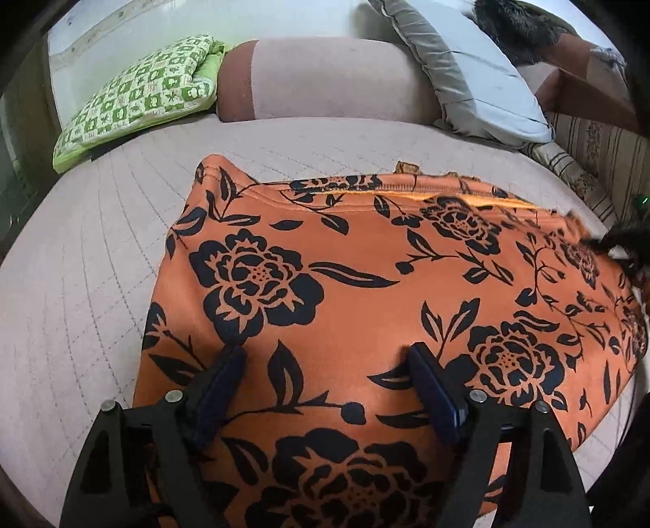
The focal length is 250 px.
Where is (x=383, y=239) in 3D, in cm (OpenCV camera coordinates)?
(3.6, -2.5, 15.3)

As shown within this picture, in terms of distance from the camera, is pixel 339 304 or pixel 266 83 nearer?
pixel 339 304

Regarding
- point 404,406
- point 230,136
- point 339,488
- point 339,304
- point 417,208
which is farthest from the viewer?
point 230,136

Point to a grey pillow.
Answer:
[466,68]

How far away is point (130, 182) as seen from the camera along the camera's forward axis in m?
0.241

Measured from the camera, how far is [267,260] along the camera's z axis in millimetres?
135

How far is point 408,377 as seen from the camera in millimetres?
99

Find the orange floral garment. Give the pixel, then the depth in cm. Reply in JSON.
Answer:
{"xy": [365, 284], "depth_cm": 12.7}

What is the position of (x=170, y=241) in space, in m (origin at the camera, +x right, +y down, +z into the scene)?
(-0.099, -0.024, 0.136)

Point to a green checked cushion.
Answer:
[137, 97]

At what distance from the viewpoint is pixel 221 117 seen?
0.413 meters

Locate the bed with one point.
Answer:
[81,260]

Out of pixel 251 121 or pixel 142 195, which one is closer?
pixel 142 195

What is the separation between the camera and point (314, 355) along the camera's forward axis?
0.103 meters

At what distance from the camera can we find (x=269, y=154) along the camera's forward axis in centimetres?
27.0

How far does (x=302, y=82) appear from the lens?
0.396 meters

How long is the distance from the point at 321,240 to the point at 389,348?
76 mm

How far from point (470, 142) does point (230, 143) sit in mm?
444

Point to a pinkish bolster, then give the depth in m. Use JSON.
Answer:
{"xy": [325, 77], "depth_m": 0.396}

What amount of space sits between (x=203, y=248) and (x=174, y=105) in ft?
1.517

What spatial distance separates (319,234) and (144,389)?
0.427 ft

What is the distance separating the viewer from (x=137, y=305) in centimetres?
12.7
